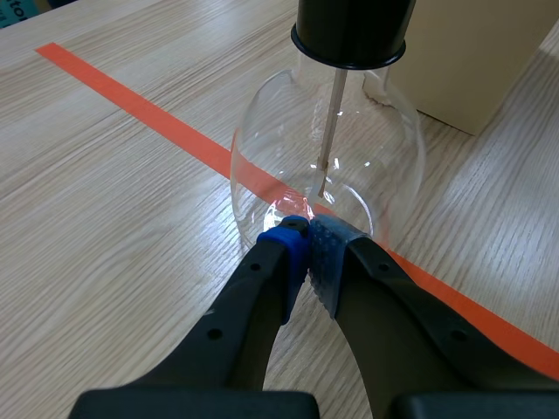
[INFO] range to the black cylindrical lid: 10cm
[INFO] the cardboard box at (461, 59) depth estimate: 23cm
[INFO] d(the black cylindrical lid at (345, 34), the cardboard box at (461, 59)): 17cm
